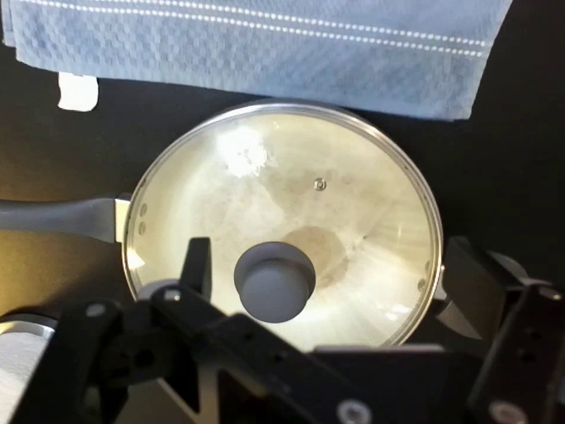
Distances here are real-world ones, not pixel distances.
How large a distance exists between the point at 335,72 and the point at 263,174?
11.1cm

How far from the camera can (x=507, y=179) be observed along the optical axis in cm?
40.9

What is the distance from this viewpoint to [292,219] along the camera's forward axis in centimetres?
43.4

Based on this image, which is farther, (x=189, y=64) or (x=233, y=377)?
(x=189, y=64)

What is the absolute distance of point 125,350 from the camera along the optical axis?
0.351ft

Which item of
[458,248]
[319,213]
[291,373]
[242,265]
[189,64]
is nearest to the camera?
[291,373]

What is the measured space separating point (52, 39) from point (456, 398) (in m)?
0.414

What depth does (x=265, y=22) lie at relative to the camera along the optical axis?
362 millimetres

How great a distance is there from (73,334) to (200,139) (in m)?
0.282

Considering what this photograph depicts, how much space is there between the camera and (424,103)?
1.258 feet

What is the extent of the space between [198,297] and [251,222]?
0.324m

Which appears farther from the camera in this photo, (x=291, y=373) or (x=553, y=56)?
(x=553, y=56)

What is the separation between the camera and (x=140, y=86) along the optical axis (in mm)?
388

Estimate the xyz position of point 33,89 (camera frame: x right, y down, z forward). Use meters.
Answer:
(-0.235, -0.116, 0.390)

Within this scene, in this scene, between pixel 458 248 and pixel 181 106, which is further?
pixel 181 106

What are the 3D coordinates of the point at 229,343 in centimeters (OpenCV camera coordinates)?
(-1.1, 2.7, 8.8)

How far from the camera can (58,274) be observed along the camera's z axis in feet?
1.552

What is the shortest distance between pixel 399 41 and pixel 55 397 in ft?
1.191

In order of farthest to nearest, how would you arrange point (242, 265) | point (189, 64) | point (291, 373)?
point (189, 64), point (242, 265), point (291, 373)

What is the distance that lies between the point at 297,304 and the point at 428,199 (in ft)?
0.429

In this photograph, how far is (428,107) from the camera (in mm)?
385

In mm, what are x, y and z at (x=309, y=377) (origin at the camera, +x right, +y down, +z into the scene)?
(5, 30, 77)

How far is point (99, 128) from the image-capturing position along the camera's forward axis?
404 millimetres
